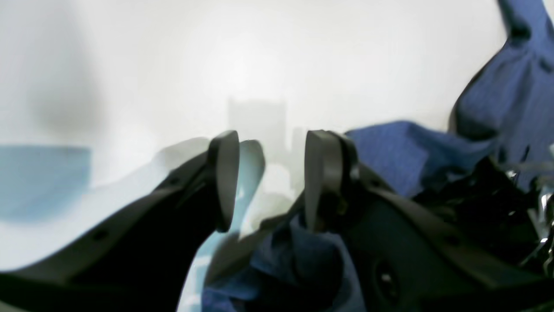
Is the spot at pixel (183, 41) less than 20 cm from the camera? yep
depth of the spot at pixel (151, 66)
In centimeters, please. 12.6 cm
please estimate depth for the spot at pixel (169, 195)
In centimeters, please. 7.4 cm
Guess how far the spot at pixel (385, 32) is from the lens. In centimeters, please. 18.6 cm
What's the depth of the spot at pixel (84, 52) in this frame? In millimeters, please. 114 mm
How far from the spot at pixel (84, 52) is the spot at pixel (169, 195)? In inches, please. 3.7 in
